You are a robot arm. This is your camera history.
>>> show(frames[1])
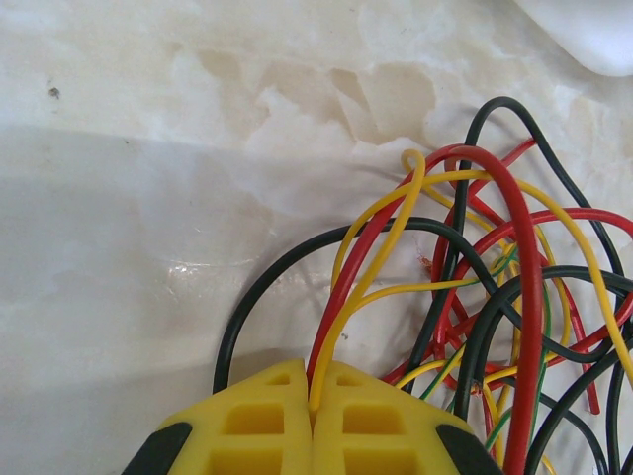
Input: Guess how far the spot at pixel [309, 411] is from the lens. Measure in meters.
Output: 0.068 metres
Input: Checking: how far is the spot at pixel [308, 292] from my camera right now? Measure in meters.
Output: 0.102 metres
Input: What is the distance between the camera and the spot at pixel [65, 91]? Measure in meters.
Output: 0.078 metres
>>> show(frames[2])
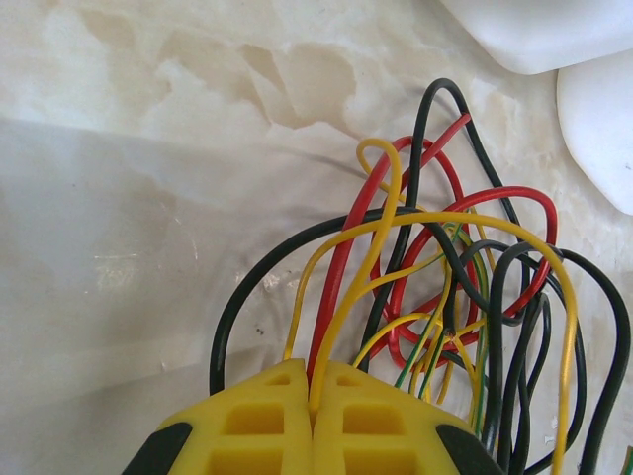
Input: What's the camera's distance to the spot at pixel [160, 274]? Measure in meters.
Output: 0.086 metres
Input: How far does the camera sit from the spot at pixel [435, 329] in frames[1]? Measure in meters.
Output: 0.115 metres
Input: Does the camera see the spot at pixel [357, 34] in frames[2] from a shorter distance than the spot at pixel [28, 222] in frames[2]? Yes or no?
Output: no
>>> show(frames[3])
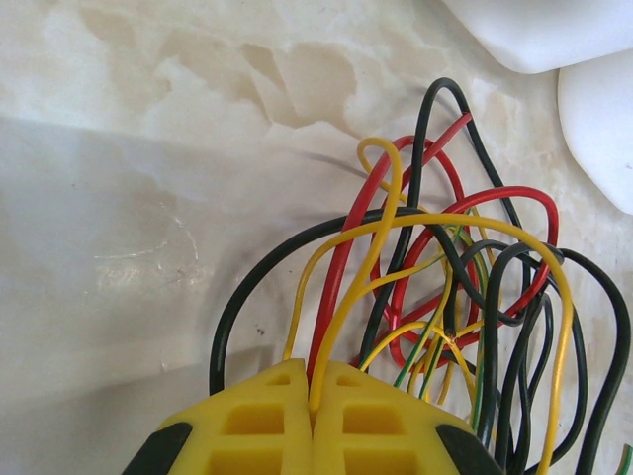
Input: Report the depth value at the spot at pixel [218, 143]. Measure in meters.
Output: 0.095 metres
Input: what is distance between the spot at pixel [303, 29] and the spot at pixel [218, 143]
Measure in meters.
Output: 0.046 metres
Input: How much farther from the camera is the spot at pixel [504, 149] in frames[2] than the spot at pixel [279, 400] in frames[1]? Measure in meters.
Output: 0.108 metres
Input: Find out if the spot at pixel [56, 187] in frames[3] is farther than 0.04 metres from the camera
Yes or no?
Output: yes
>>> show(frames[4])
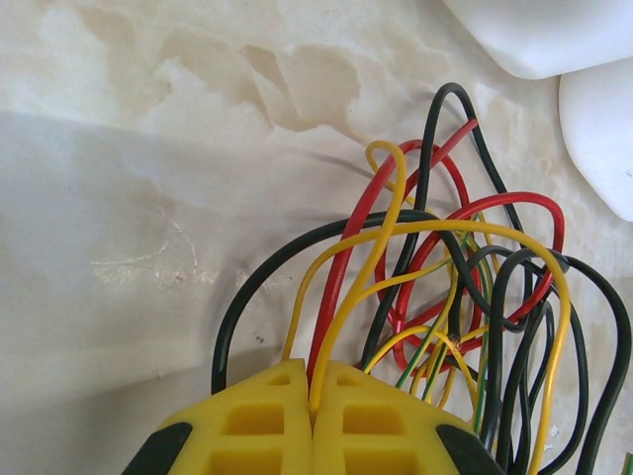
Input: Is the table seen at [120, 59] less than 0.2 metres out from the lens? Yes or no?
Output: yes
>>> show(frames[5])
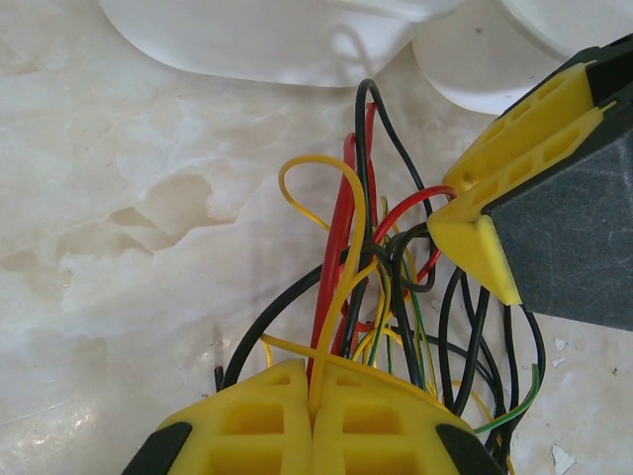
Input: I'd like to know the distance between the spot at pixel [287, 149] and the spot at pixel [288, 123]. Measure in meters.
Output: 0.015 metres
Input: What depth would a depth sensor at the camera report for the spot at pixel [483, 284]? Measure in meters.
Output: 0.123 metres
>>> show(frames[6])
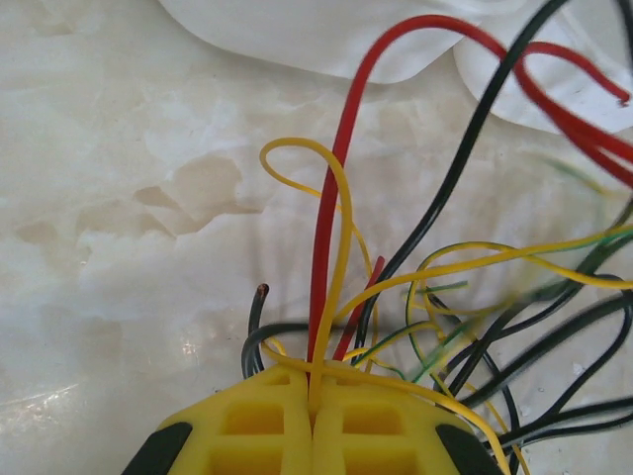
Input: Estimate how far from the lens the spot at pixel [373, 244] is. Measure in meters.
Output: 0.171 metres
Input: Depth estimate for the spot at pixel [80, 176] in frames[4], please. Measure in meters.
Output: 0.075 metres
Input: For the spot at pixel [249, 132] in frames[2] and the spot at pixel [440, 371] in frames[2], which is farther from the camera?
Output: the spot at pixel [440, 371] in frames[2]
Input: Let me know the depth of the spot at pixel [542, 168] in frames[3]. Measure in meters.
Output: 0.202 metres
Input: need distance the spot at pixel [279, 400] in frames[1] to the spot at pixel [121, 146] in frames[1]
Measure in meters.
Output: 0.062 metres
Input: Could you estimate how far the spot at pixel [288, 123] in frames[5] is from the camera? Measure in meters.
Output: 0.186 metres
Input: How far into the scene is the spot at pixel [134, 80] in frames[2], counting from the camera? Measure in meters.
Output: 0.084 metres
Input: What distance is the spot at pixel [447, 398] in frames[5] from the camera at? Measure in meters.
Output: 0.156 metres
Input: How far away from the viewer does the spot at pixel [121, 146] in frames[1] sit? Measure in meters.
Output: 0.083 metres
